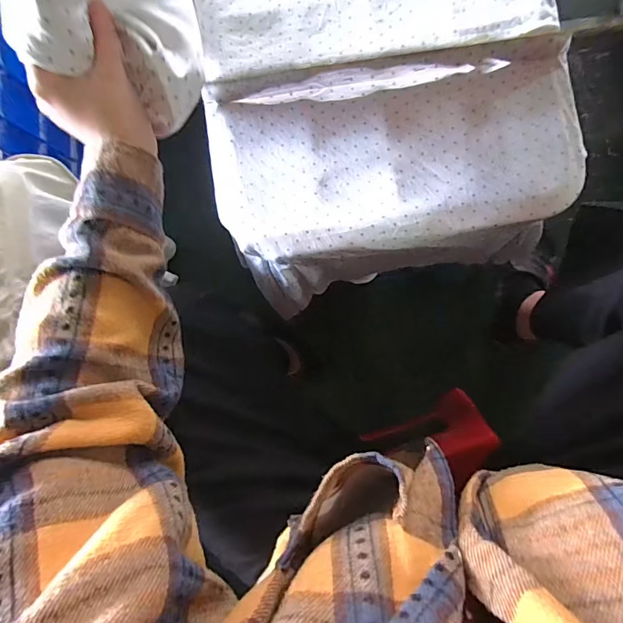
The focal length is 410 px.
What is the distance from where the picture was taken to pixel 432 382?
2.852 ft

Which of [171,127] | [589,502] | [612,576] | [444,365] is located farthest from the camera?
[444,365]

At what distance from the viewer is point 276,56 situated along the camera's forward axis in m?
0.497

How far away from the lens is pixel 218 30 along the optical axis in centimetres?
50.4

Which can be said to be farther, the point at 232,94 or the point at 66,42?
the point at 232,94

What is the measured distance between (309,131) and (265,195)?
95mm

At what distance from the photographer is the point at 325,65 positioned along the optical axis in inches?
19.20

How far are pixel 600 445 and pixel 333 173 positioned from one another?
0.405 m

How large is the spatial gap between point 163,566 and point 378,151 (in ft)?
1.443

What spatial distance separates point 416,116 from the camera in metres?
0.475

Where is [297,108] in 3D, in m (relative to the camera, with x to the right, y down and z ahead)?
(-0.017, -0.250, 0.490)

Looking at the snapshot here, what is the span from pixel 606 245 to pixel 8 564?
76.1 centimetres

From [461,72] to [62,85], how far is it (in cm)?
41.5

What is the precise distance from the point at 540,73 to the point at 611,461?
0.424 meters

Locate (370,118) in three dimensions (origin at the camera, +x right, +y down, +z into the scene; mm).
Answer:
(71, -233, 481)

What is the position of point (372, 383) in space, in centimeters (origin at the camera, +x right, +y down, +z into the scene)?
(13.0, 15.0, 87.7)

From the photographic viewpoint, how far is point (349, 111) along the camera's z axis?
48.5 cm

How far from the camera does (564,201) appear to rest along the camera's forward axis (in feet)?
1.493

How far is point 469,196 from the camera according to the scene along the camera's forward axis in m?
0.458

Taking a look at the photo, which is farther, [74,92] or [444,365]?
[444,365]

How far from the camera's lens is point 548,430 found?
1.560 ft

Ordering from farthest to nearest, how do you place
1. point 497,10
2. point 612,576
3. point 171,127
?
point 497,10, point 171,127, point 612,576

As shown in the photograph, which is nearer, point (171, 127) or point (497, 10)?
point (171, 127)
